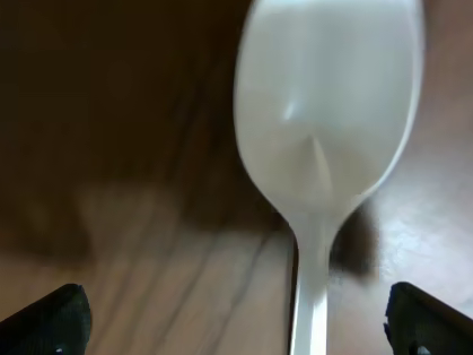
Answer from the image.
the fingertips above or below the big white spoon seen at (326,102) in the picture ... below
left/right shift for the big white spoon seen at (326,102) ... 2.0 cm right
